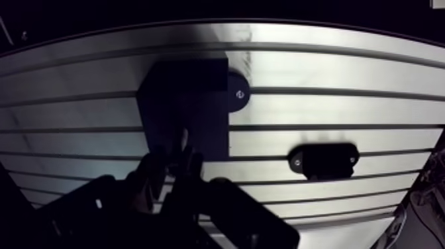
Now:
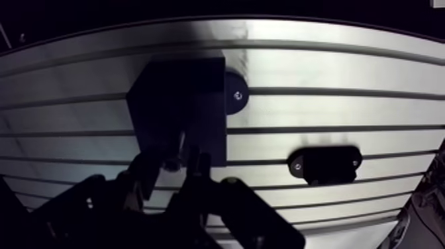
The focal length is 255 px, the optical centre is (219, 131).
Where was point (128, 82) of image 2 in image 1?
[135, 81]
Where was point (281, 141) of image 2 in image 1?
[281, 138]
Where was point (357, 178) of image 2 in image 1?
[354, 174]
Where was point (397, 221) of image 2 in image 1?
[394, 217]
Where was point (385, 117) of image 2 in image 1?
[382, 116]
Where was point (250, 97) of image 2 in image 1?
[252, 95]
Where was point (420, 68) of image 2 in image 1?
[417, 70]
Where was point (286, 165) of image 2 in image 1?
[286, 161]
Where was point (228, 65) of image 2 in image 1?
[231, 66]
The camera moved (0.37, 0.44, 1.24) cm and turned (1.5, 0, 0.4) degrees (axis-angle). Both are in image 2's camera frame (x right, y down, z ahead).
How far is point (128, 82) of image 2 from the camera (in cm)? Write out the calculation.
Same point in image 1: (135, 81)
Lens distortion: too large to triangulate
Depth by eye ≈ 24.8 cm
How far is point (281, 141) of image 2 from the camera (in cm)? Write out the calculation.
Same point in image 1: (281, 138)
Lens distortion: small
Without the rotation = (281, 138) rotated by (-1.5, 0, -0.4) degrees = (281, 144)
Shift in y = 144 - 141 = 3 px, too small to triangulate
Depth by eye ≈ 29.3 cm
